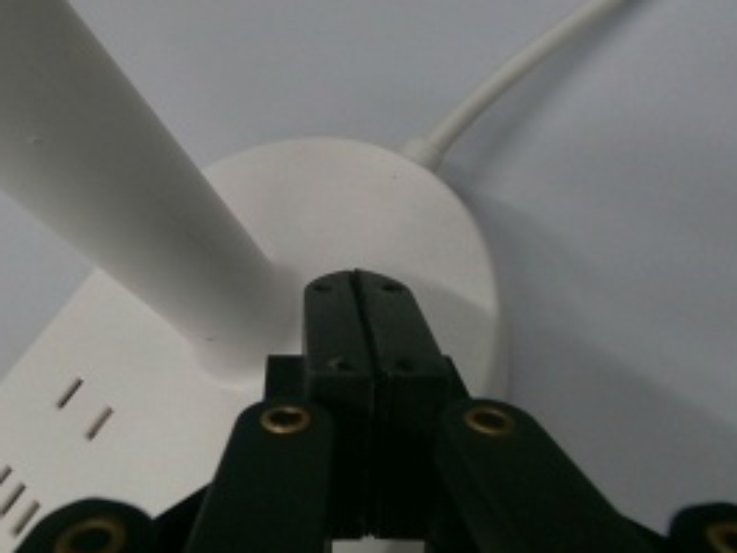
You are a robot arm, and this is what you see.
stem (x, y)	<18, 124>
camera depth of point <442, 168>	7 inches
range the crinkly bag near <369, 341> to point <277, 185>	Not in view
